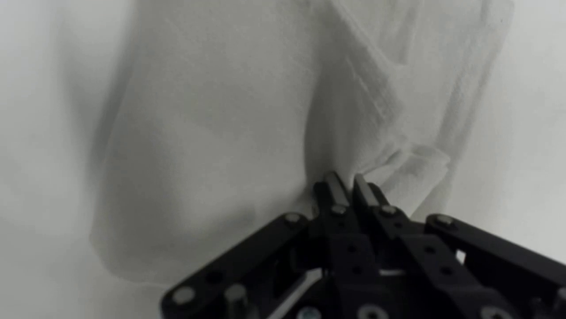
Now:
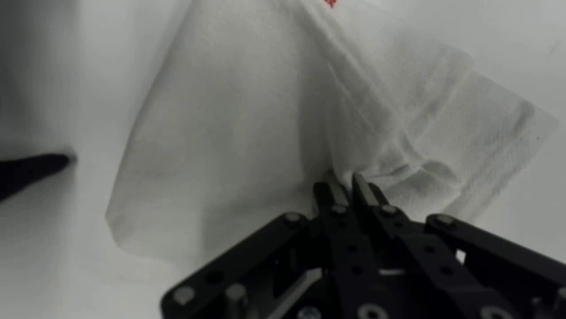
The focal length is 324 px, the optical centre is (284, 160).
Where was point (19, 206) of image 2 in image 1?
out of view
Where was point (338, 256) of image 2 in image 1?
on the gripper
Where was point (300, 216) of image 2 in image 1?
on the gripper
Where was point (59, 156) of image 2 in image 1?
out of view
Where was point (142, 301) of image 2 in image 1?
out of view
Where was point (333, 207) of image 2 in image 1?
on the gripper
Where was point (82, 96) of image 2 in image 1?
out of view
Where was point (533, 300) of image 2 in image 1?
on the gripper
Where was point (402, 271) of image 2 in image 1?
on the gripper
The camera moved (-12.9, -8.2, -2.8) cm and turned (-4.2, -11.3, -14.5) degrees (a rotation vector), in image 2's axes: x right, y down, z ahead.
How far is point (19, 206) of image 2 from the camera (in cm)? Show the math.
Same point in image 1: out of view, so can't triangulate
Estimated depth ≈ 20.3 cm
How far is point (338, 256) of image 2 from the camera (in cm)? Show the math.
Same point in image 1: it moves with the camera, so can't triangulate
Estimated depth ≈ 9.5 cm
